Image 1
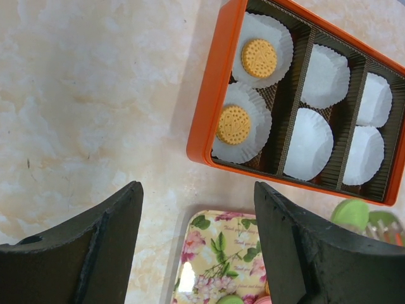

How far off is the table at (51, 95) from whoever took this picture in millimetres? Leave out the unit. 268
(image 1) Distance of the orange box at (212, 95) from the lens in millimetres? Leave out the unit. 297
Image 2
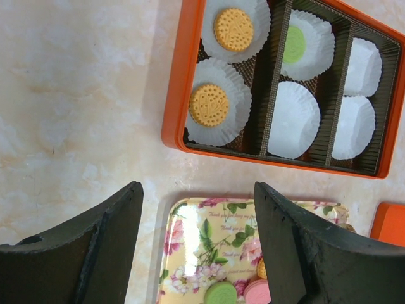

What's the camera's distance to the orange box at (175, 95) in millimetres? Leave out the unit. 278
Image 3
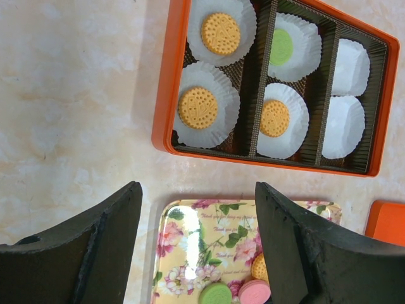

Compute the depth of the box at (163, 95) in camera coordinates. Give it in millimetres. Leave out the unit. 289
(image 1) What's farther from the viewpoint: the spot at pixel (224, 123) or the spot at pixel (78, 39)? spot at pixel (224, 123)
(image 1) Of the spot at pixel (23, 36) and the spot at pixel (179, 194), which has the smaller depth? spot at pixel (23, 36)
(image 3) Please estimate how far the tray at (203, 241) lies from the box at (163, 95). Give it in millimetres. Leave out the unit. 186
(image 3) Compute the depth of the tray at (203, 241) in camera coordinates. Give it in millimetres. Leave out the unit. 346
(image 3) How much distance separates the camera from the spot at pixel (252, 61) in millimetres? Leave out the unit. 328
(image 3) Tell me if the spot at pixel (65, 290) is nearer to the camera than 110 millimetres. yes
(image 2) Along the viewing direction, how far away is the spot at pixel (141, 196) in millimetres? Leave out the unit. 150
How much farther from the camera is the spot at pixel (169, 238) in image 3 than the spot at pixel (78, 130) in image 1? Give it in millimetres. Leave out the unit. 47
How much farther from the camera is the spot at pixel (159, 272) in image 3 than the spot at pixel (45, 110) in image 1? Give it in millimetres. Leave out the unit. 59
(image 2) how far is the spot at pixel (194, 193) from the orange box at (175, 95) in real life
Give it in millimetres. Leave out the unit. 122
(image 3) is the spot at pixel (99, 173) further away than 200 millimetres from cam yes
